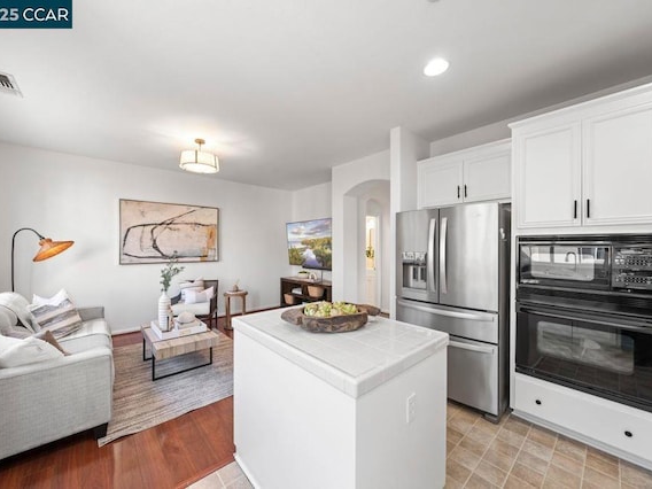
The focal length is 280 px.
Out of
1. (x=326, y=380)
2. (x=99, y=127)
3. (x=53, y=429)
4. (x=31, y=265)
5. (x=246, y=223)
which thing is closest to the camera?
(x=326, y=380)

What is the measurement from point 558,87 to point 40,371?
432cm

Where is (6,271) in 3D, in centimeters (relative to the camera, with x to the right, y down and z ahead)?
(-406, 34, 349)

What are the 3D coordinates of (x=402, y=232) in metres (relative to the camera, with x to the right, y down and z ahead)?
(0.77, -0.12, 2.80)

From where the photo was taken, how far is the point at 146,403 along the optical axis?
2.40 m

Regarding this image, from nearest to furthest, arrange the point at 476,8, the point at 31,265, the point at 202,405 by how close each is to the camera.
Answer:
the point at 476,8
the point at 202,405
the point at 31,265

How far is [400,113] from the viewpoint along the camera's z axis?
8.85ft

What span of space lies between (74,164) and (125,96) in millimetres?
2363

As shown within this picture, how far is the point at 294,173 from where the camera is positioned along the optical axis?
4.85m

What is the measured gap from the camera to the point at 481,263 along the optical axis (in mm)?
2259

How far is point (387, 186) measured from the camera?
5.35 meters

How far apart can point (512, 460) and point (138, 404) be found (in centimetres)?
289

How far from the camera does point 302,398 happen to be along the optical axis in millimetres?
1205

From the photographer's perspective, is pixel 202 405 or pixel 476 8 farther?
pixel 202 405

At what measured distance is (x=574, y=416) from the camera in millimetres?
1944

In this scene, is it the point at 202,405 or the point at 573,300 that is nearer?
the point at 573,300

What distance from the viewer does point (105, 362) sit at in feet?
6.48

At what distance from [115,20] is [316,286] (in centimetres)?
409

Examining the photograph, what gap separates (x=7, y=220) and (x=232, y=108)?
3.42 metres

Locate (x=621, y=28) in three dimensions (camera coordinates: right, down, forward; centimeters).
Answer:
(175, -128, 165)

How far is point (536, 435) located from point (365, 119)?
3015mm

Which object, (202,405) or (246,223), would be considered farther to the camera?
(246,223)

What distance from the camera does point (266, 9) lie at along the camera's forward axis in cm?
150
